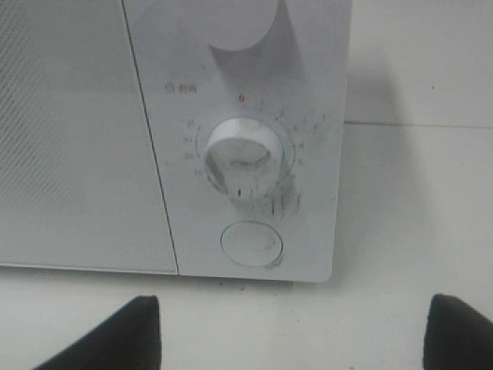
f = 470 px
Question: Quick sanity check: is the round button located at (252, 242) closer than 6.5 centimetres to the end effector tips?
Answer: No.

